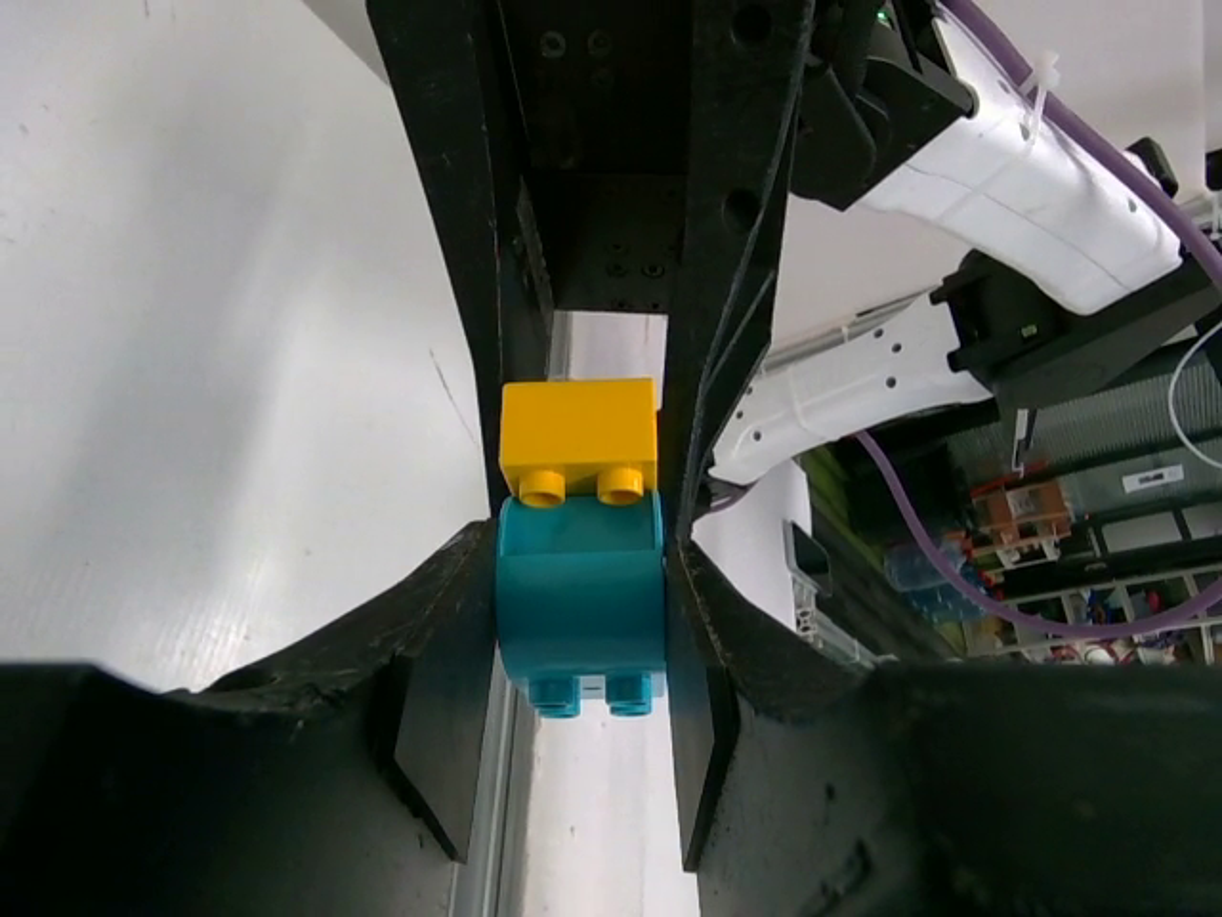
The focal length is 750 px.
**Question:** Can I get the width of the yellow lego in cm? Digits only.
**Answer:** 3.0

